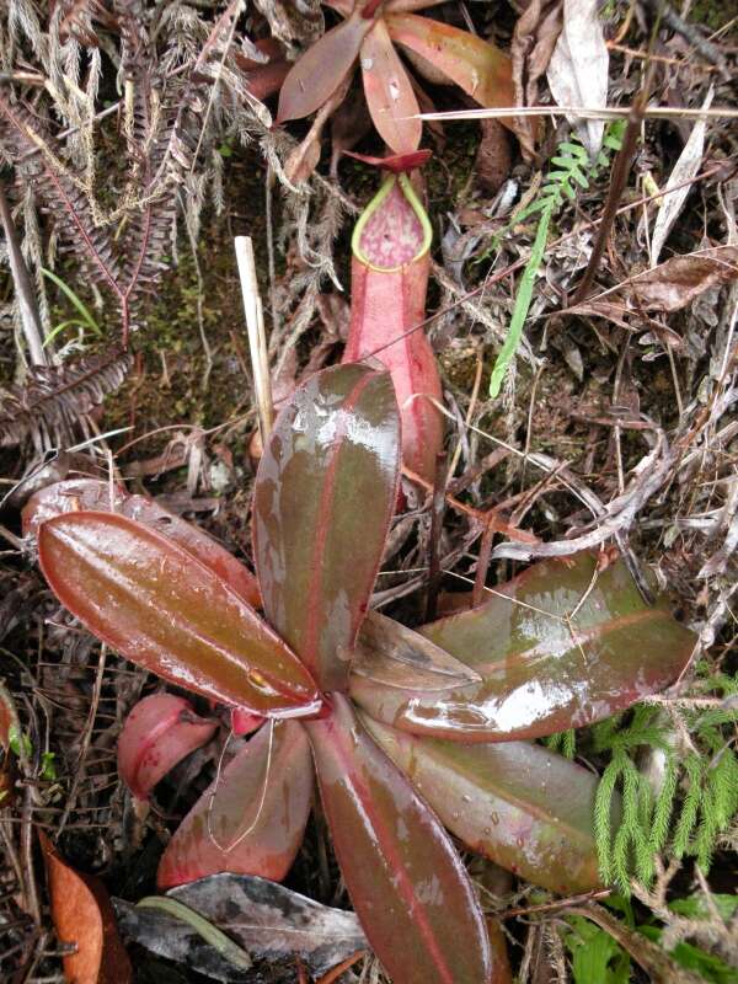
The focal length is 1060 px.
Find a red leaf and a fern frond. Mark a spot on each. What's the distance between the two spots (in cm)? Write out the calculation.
Red leaf: pixel (544, 657), depth ≈ 38.0 cm
Fern frond: pixel (544, 209), depth ≈ 40.5 cm
Difference in the image plane ≈ 16.8 cm
Depth difference = 40.5 - 38.0 = 2.5 cm
Distance = √(difference in the image plane² + depth difference²) = √(16.8² + 2.5²) = 17.0 cm
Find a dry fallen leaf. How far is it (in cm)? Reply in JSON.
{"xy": [679, 178], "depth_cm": 41.1}
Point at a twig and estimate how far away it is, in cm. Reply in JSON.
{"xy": [256, 335], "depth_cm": 41.0}
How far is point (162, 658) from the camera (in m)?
0.375
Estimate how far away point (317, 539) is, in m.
0.371
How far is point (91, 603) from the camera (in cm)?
37.7
